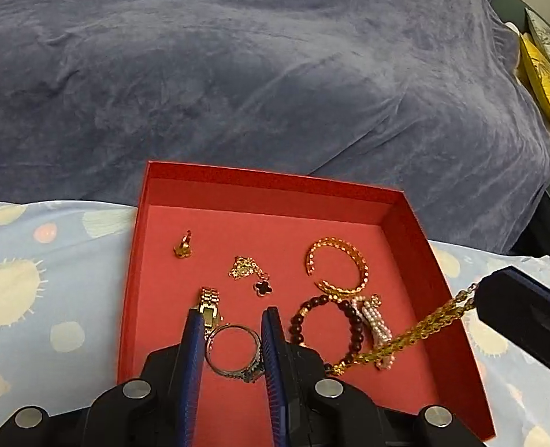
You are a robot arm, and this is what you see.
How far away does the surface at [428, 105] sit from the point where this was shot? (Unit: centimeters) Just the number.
75.2
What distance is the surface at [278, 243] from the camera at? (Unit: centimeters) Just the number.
31.0
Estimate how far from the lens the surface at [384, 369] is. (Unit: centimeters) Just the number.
25.3
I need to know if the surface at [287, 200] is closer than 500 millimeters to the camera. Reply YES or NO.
YES
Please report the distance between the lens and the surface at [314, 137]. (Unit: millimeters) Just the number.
708
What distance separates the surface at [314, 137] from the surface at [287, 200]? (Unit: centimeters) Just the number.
42.4
